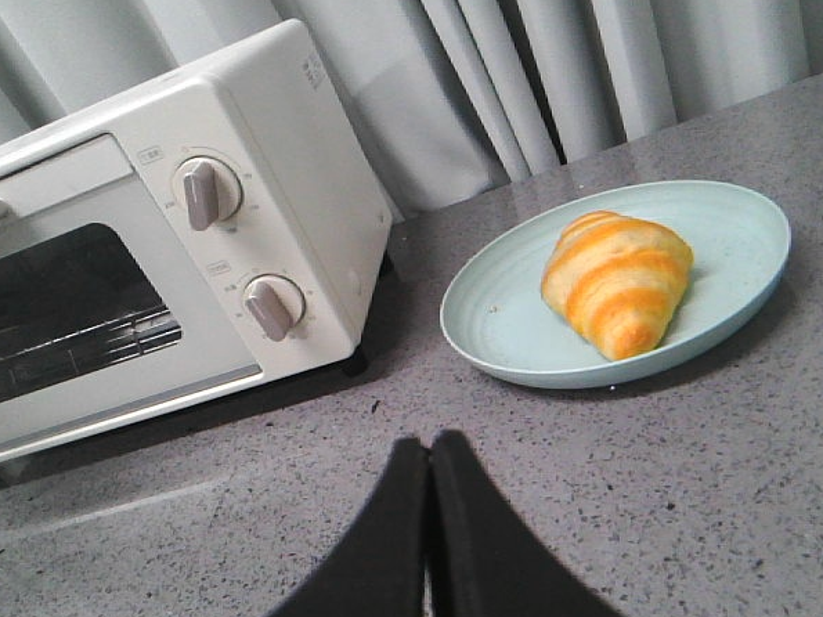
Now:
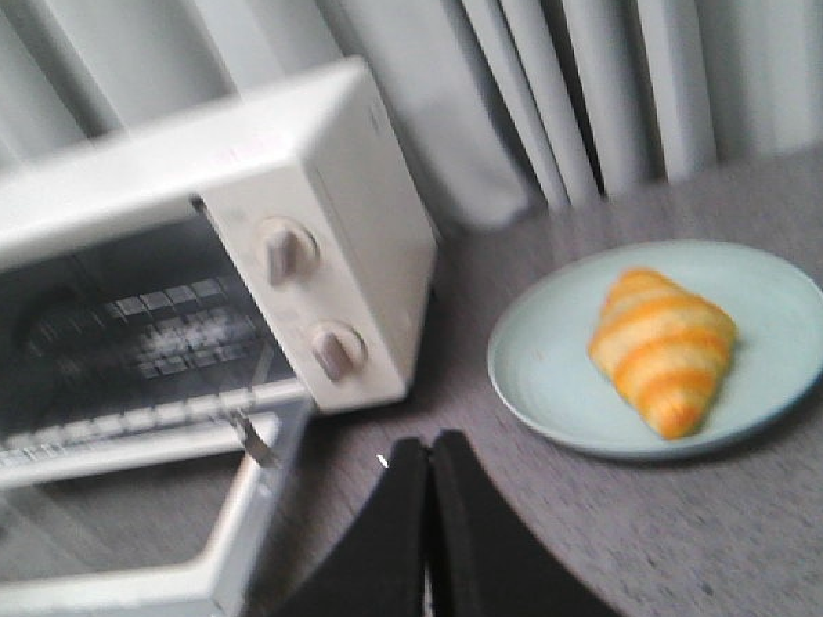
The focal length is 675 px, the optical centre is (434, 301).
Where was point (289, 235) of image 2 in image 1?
[209, 170]
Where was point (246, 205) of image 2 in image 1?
[162, 142]
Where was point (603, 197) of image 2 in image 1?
[564, 165]
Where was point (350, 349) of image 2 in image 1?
[289, 302]
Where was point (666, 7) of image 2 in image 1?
out of view
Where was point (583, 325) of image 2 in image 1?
[540, 276]
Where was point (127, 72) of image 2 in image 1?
[69, 63]
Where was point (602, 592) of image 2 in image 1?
[556, 520]
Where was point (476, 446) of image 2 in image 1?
[428, 398]
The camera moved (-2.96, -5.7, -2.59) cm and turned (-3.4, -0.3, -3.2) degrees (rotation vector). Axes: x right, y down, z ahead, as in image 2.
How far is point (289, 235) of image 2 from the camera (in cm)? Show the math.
Match in image 1: (209, 170)
Lens distortion: small
With the camera's turn undone = (209, 170) rotated by (3.4, 0.3, 3.2) degrees = (219, 116)
Disparity in y = 116 - 235 = -119 px
Pixels from centre = 116 - 301 = -185 px
Depth = (focal length * move down - pixels from centre * move ahead) / disparity = (675 * (-5.7) - (-185) * (-2.59)) / (-119) = (-3847.5 - 479.15) / (-119) = -4326.65 / (-119) = 36.4 cm
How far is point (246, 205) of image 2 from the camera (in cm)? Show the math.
Match in image 1: (162, 142)
Lens distortion: small
With the camera's turn undone = (162, 142) rotated by (3.4, 0.3, 3.2) degrees = (172, 84)
Disparity in y = 84 - 205 = -121 px
Pixels from centre = 84 - 301 = -217 px
Depth = (focal length * move down - pixels from centre * move ahead) / disparity = (675 * (-5.7) - (-217) * (-2.59)) / (-121) = (-3847.5 - 562.03) / (-121) = -4409.53 / (-121) = 36.4 cm
